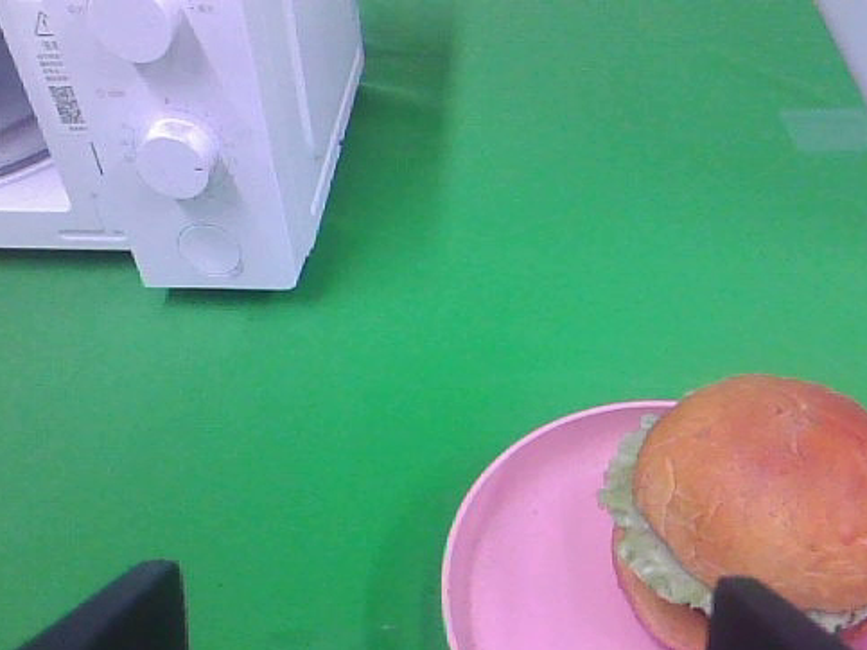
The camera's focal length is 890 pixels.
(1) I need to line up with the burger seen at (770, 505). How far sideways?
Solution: Roughly 4.7in right.
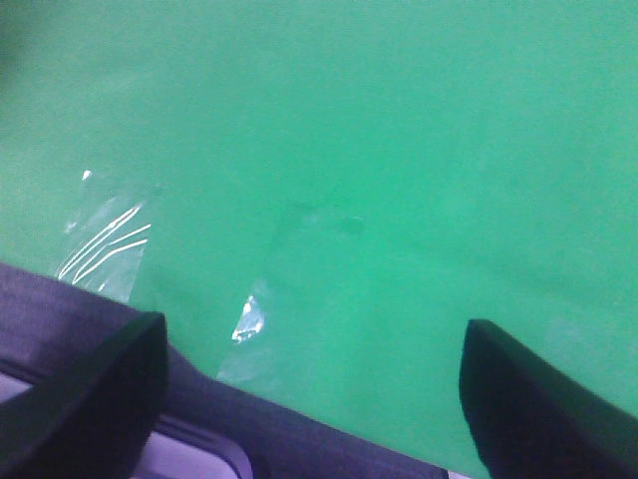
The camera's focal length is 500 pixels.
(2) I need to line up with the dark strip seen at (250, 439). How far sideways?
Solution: Roughly 1.6in left.
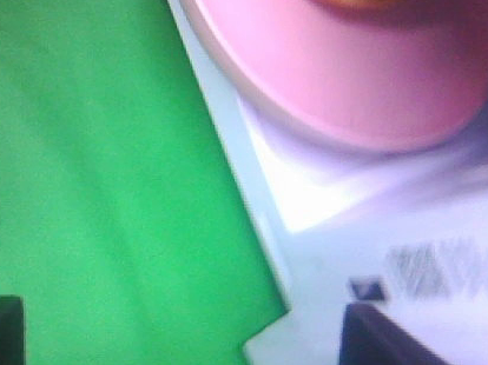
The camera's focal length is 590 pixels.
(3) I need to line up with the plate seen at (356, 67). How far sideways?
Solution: Roughly 3.5in right.
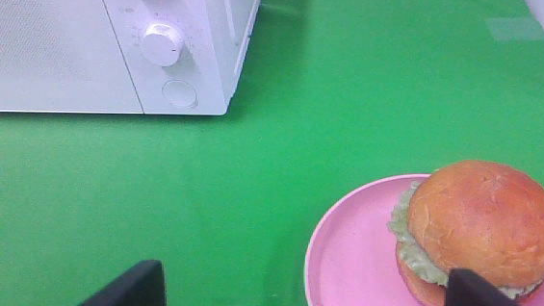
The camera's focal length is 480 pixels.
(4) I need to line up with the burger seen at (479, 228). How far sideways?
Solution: Roughly 4.7in right.
